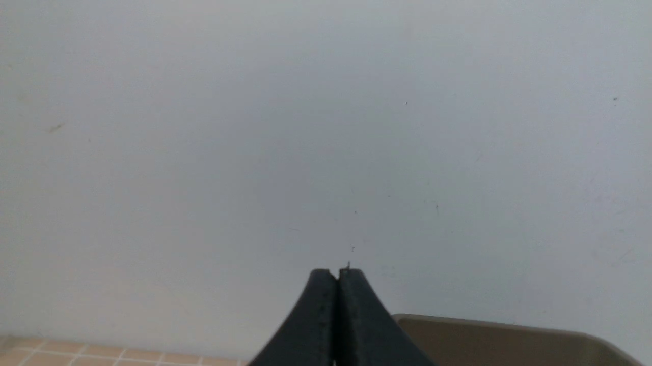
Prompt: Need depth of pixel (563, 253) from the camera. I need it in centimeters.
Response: Somewhere near 61.1 centimeters.

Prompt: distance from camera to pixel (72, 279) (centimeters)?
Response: The depth is 60.1 centimeters.

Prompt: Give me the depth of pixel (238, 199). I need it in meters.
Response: Looks like 0.592 meters.

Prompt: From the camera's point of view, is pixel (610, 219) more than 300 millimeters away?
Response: Yes

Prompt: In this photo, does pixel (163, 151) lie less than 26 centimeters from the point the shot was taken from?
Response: No

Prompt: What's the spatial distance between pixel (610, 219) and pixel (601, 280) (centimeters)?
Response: 8.3 centimeters or so.

